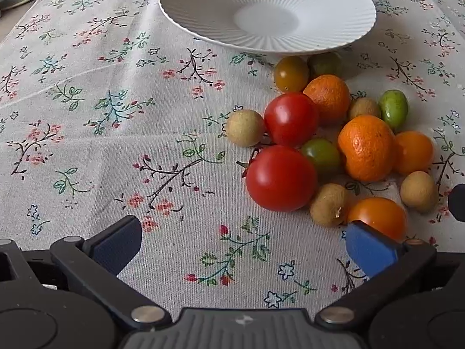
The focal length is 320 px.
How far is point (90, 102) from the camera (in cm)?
24.2
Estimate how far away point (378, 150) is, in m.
0.184
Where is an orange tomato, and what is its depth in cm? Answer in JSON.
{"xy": [383, 214], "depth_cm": 16.7}
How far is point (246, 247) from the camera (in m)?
0.178
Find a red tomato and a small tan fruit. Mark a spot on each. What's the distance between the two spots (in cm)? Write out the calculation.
Red tomato: at (280, 178), depth ~ 17.3 cm
Small tan fruit: at (244, 129), depth ~ 20.6 cm
Gap in the image plane ~ 3.4 cm
Depth gap = 20.6 - 17.3 = 3.3 cm
Total distance = sqrt(gap in the image plane**2 + depth gap**2) = sqrt(3.4**2 + 3.3**2) = 4.7 cm
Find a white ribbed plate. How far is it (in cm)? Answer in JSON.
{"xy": [266, 4], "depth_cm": 32.8}
